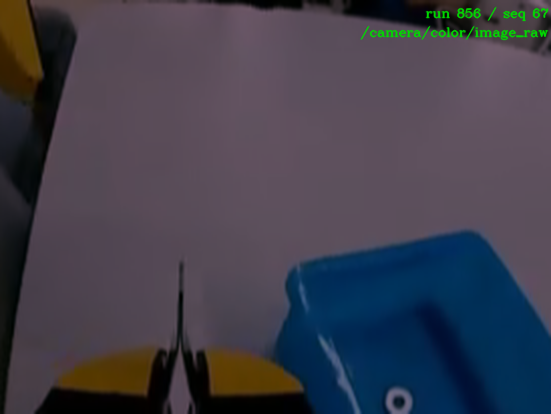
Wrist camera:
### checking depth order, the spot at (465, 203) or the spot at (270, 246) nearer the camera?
Of the spot at (465, 203) and the spot at (270, 246), the one in front from the camera's view is the spot at (270, 246).

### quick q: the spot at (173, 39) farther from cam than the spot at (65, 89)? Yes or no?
Yes.

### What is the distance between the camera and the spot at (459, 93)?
Looking through the camera, the spot at (459, 93) is about 0.533 metres away.

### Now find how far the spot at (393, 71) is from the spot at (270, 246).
The distance from the spot at (270, 246) to the spot at (393, 71) is 0.381 metres.

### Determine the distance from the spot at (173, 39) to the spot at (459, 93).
Measured point to point, the spot at (173, 39) and the spot at (459, 93) are 0.390 metres apart.

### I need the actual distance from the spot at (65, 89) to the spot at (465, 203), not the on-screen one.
The straight-line distance between the spot at (65, 89) and the spot at (465, 203) is 0.368 metres.

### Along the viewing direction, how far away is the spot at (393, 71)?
The distance between the lens and the spot at (393, 71) is 0.537 metres.

